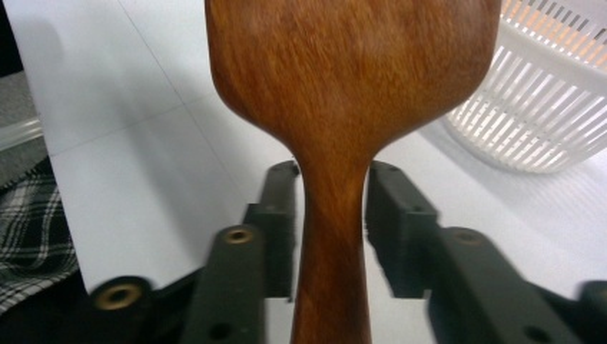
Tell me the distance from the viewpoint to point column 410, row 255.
It's roughly 7.6 cm from the lens.

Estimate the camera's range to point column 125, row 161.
About 23.7 cm.

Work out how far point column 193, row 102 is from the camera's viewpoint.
The depth is 27.6 cm.

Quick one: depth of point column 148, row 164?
I'd say 23.7 cm.

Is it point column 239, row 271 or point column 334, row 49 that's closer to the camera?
The nearer one is point column 239, row 271.

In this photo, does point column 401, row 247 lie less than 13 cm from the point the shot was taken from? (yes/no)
Yes.

